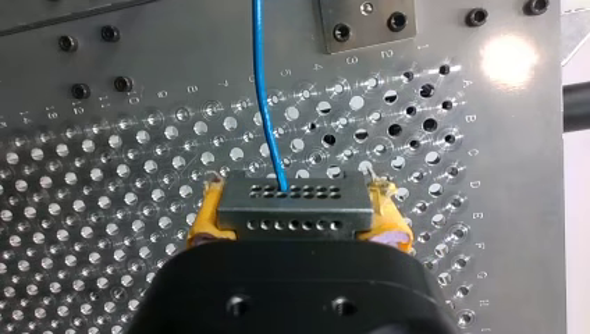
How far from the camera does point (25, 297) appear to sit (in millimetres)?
331

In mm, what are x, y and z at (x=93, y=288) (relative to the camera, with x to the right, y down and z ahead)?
(-155, 84, 322)

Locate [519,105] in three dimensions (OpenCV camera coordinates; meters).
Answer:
(0.137, -0.045, 0.258)

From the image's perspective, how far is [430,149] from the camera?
0.272m

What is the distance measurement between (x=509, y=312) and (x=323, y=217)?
239mm

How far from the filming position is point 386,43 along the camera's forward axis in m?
0.260

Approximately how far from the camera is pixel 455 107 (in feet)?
0.865

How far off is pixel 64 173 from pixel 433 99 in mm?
263

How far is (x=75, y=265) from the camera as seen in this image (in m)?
0.320

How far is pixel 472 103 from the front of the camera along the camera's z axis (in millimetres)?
262

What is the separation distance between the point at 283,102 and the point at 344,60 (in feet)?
0.157

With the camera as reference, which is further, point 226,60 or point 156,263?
point 156,263

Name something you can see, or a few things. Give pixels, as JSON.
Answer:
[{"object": "connector", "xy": [292, 202]}]

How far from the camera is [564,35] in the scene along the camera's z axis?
0.879 feet

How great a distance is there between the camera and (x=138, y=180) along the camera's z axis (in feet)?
0.992

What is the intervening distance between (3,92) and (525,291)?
1.278 feet

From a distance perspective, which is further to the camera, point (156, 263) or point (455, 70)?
point (156, 263)

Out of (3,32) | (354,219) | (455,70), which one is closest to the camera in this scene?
(354,219)
